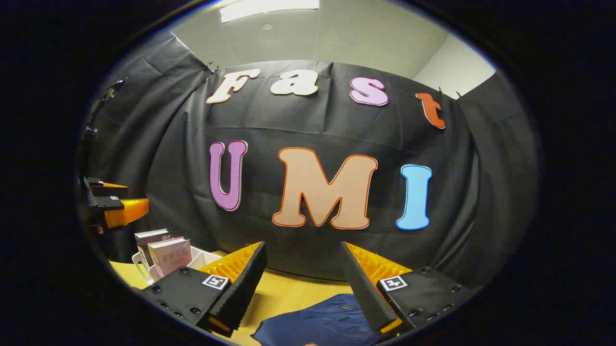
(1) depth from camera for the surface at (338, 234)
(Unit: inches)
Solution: 20.4 inches
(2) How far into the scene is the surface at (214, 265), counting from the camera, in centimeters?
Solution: 7.7 centimeters
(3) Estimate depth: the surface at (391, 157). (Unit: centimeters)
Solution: 50.7 centimeters
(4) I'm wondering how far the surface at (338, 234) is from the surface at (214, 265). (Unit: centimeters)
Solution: 50.4 centimeters
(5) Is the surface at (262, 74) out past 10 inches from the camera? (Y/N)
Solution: Y
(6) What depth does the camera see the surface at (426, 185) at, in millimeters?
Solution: 484 millimeters
